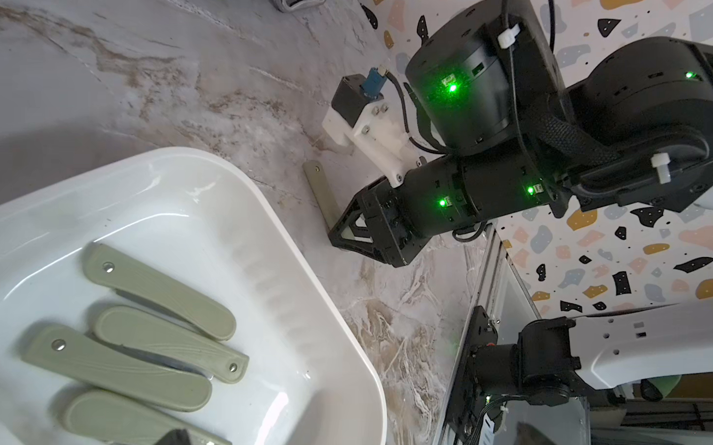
<question>Say whether the spot at pixel (26, 227) sits closer to the lens than the spot at pixel (186, 167) does. True or false?</question>
<answer>True.</answer>
<question>How far away from the viewer does the spot at pixel (351, 29) sit in cm? Just the number.</question>
<answer>50.9</answer>
<question>Estimate how far the spot at pixel (55, 204) lies from the spot at pixel (351, 29) in the physical scene. I need it in cm. Just the number.</question>
<answer>45.8</answer>
<question>For the spot at pixel (55, 204) and the spot at pixel (591, 253), whose distance to the camera is larger?</question>
<answer>spot at pixel (591, 253)</answer>
<question>quick check: the spot at pixel (38, 391) or the spot at pixel (28, 107) closer to cam?</question>
<answer>spot at pixel (38, 391)</answer>
<question>How much is the distance from the spot at pixel (38, 391) to the spot at pixel (591, 253) in cm? Just the number.</question>
<answer>77.0</answer>
<question>Taking depth into account, what's the distance between the spot at pixel (186, 167) and the spot at pixel (26, 227) in cm? Just the number.</question>
<answer>7.9</answer>
